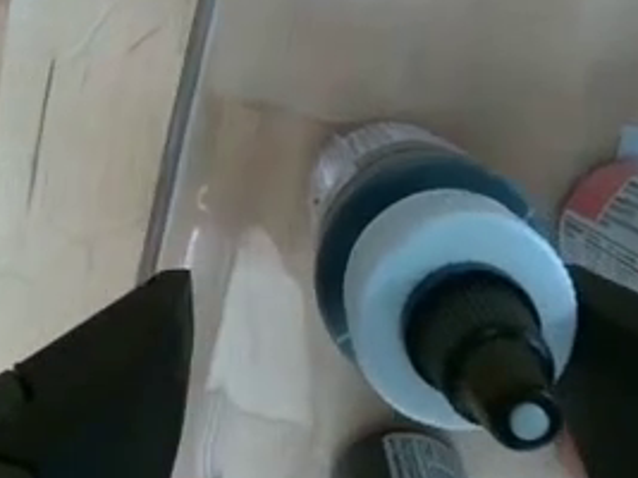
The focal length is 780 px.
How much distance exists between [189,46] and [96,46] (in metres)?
0.02

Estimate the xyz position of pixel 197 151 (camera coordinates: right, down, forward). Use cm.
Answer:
(-2.9, -2.1, 18.5)

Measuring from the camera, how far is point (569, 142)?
186mm

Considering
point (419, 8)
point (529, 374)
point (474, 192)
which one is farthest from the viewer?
point (419, 8)

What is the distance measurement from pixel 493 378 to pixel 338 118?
0.12 metres

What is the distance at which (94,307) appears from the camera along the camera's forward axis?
0.632 feet

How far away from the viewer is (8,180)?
0.19 meters

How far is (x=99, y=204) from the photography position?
0.614 ft

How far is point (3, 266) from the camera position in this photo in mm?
190

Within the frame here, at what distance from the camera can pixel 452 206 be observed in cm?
9.1

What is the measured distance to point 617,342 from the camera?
0.09 meters

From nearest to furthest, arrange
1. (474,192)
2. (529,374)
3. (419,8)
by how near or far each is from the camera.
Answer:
(529,374), (474,192), (419,8)

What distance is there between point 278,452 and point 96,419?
0.447 ft

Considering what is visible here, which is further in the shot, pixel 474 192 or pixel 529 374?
pixel 474 192

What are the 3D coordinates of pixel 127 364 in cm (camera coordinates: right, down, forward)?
(-1.9, 1.2, 7.9)

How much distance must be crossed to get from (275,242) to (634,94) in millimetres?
93

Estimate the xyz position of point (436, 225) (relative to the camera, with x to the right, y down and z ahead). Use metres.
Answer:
(0.013, -0.002, 0.088)

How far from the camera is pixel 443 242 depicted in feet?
0.29

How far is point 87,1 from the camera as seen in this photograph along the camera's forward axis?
0.580ft

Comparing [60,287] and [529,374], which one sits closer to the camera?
[529,374]

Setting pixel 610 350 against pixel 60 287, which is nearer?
pixel 610 350

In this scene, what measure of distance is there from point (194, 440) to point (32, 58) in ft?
0.34

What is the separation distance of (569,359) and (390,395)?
2.3cm
